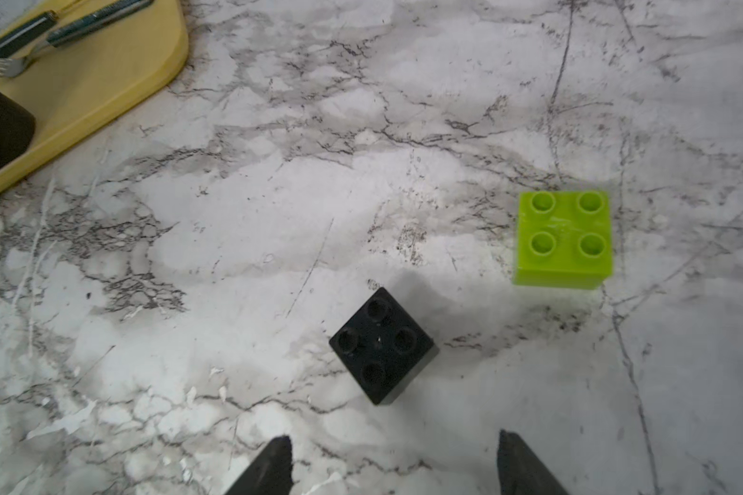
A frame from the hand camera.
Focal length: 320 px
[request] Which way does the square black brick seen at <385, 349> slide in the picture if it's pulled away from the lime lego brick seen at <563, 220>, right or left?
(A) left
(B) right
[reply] A
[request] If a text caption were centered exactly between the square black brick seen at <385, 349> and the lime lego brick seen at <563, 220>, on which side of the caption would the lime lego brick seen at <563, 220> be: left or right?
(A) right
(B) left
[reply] A
